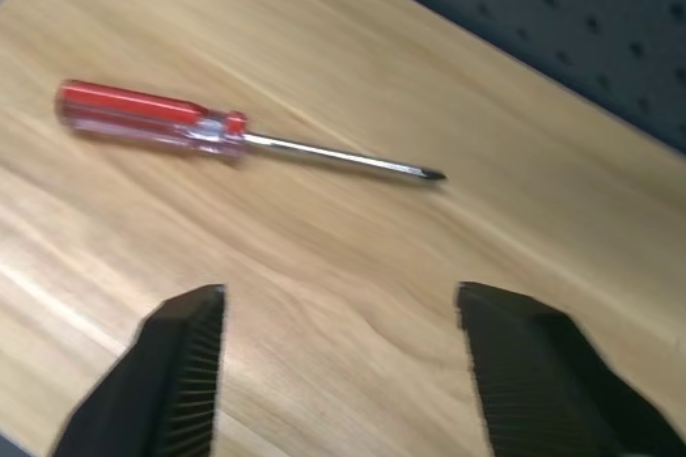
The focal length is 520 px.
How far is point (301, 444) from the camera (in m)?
0.214
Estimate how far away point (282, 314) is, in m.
0.229
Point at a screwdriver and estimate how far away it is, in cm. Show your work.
Pixel: (94, 109)
Edge pixels: (56, 102), (437, 170)
Apparent size = √((437 - 56)² + (170 - 102)²) = 387 px
Real size ≈ 17.9 cm
Depth = focal length × real size / apparent size = 520 × 17.9 / 387 = 24.1 cm
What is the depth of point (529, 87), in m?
0.279
